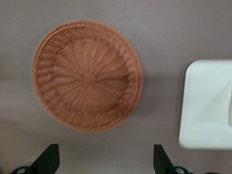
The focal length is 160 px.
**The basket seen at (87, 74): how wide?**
about 29 centimetres

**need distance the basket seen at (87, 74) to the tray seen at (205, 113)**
about 36 centimetres

